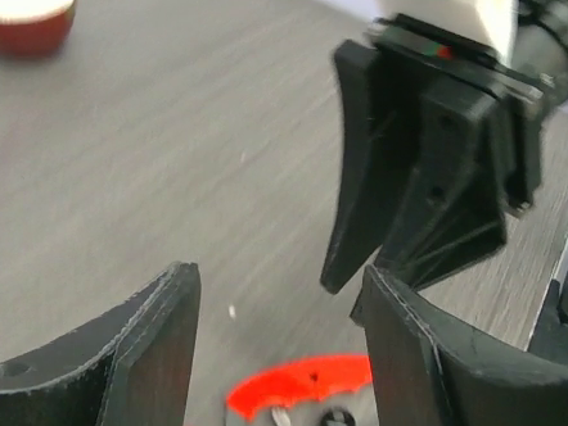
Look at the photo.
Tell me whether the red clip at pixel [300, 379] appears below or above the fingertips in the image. below
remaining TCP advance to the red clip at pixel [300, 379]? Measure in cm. 4.4 cm
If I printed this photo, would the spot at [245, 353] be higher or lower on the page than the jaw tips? lower
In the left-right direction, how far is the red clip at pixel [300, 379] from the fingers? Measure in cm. 0.9 cm right
